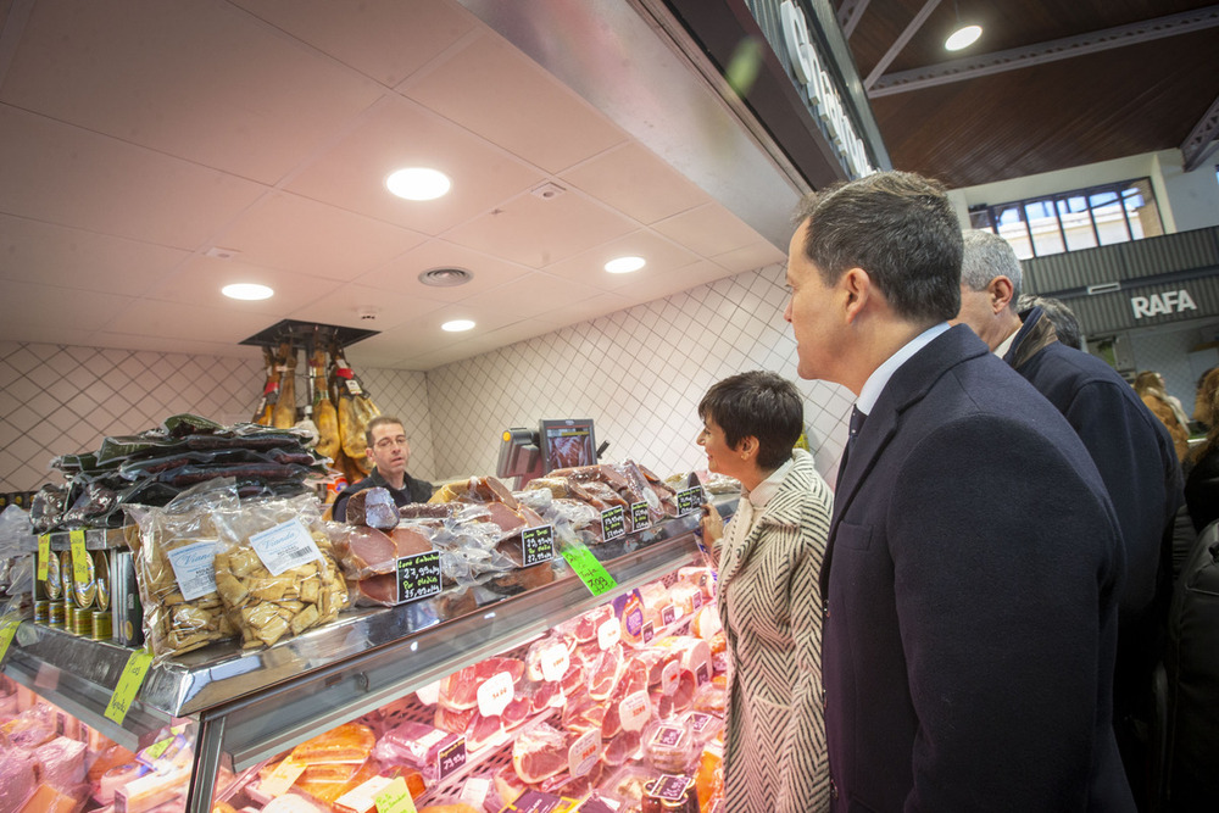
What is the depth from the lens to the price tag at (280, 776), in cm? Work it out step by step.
Edge pixels: (266, 794), (299, 761)
Real size across the view ≈ 10.3 cm
Size in pixels = √((299 - 266)² + (794 - 761)²) = 47 px
Focal length ≈ 590 px
Depth = focal length · real size / size in pixels = 590 · 10.3 / 47 = 129.3 cm
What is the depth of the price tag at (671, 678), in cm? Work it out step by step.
Edge pixels: (671, 660), (671, 696)
Real size across the view ≈ 12.7 cm
Size in pixels = 696 - 660 = 36 px
Depth = focal length · real size / size in pixels = 590 · 12.7 / 36 = 208.1 cm
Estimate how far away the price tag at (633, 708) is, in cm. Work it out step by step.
Edge pixels: (639, 689), (639, 731)
Real size across the view ≈ 13.6 cm
Size in pixels = 731 - 689 = 42 px
Depth = focal length · real size / size in pixels = 590 · 13.6 / 42 = 191.0 cm
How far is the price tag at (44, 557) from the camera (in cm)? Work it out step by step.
Edge pixels: (44, 533), (42, 581)
Real size across the view ≈ 10.3 cm
Size in pixels = √((44 - 42)² + (581 - 533)²) = 48 px
Depth = focal length · real size / size in pixels = 590 · 10.3 / 48 = 126.6 cm
